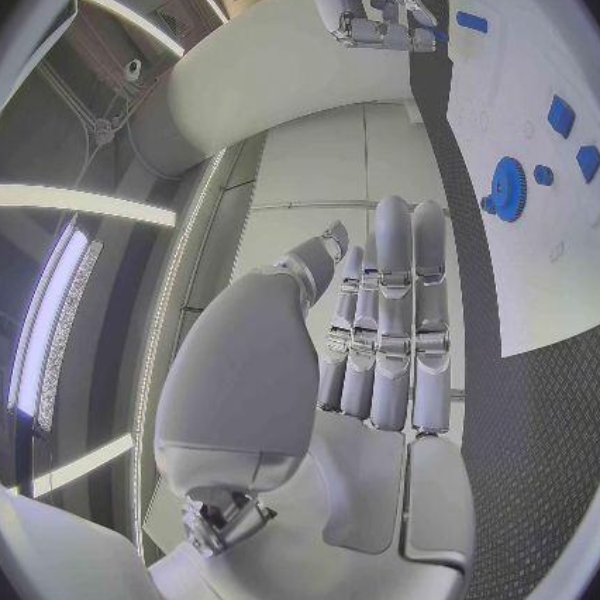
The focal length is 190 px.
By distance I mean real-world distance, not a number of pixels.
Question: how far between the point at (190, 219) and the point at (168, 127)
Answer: 2.5 feet

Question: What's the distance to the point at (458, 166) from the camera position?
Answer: 0.9 feet

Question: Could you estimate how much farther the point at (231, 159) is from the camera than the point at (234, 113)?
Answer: 3.3 feet

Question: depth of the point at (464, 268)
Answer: 1.0 feet

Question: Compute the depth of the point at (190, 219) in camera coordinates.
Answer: 5.5 feet

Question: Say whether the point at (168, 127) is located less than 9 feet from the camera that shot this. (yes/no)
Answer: yes

